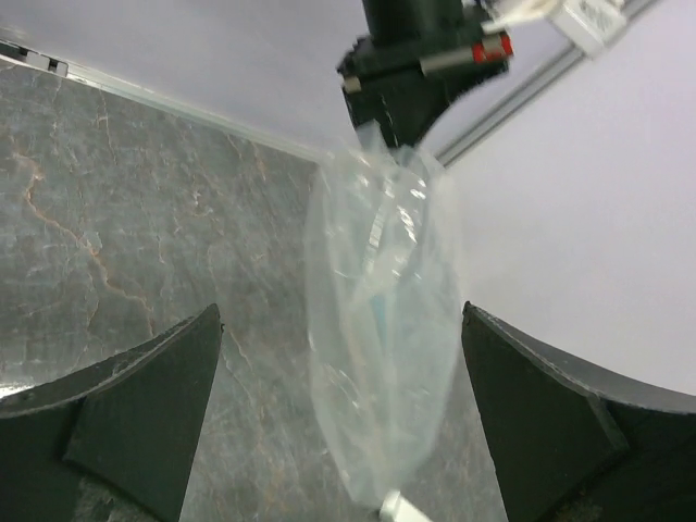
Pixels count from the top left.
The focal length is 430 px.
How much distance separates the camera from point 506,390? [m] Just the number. 0.111
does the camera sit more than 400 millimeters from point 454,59 no
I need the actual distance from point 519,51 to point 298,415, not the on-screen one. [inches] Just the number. 24.8
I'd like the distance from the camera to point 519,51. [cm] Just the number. 66.5
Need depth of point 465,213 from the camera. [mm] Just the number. 812
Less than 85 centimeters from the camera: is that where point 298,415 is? yes
